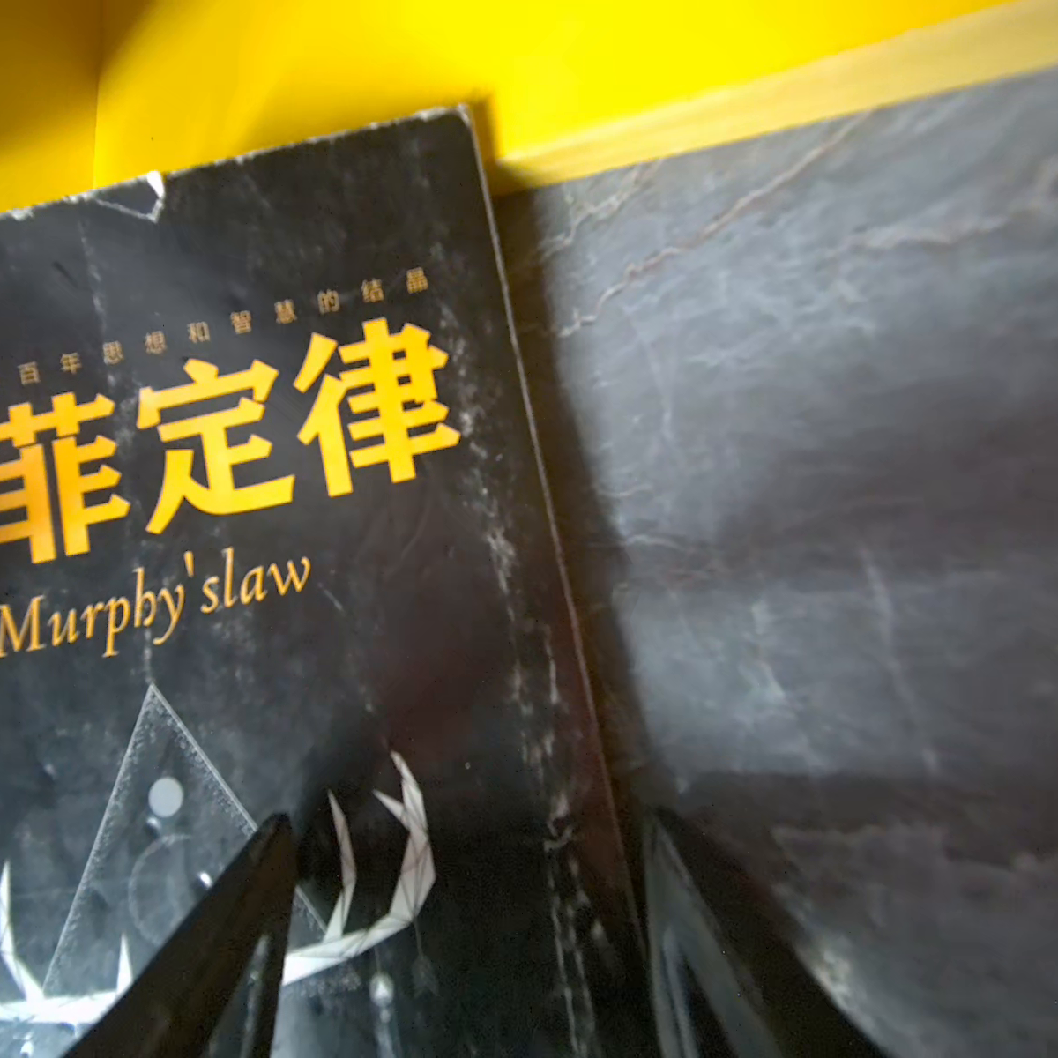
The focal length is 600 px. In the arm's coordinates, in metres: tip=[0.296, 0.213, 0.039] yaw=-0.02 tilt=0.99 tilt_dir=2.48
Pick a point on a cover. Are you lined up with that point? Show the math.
Cover: pixel (175, 549)
Going straight down, the gripper lands at: (463, 851)
Gap right in the picture ≈ -0.042 m
Gap up in the picture ≈ 0.045 m
Picture right, in the arm's axes = (cos(yaw), sin(yaw)) = (cos(-0.02), sin(-0.02)) = (1.000, -0.020)
Picture up, in the arm's axes = (-sin(yaw), cos(yaw)) = (0.020, 1.000)
Move = gap right · picture right + gap up · picture up = -0.042 · (1.000, -0.020) + 0.045 · (0.020, 1.000) = (-0.041, 0.046) m
Target = tip + move = (0.296, 0.213) + (-0.041, 0.046) = (0.255, 0.259) m
Length of the move = √((-0.041)² + 0.046²) = 0.062 m
Lined up (within 0.02 m)? 0.062 ≥ 0.02, so no
